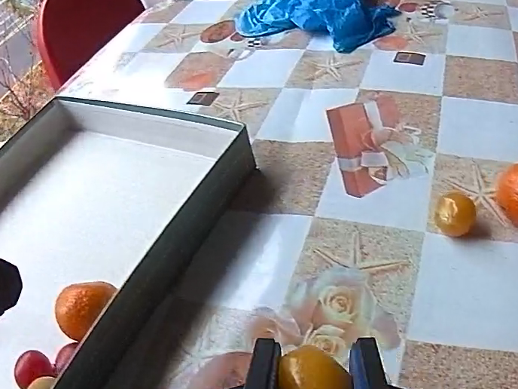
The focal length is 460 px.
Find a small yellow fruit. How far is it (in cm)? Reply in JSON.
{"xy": [454, 213], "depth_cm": 23.1}
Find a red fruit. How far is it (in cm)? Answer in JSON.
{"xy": [31, 366], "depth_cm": 20.1}
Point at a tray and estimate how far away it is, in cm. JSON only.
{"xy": [172, 242], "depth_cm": 23.7}
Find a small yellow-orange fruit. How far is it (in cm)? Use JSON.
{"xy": [313, 387], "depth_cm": 10.6}
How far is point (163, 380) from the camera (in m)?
0.213
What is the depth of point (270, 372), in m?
0.104
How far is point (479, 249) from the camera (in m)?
0.236
